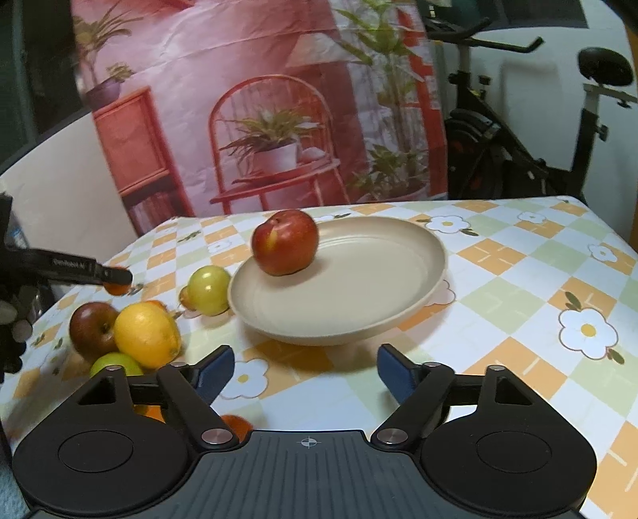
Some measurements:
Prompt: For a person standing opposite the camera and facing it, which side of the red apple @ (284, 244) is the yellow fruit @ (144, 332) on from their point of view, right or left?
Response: right

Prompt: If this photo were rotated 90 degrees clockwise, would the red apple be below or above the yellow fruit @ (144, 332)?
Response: below

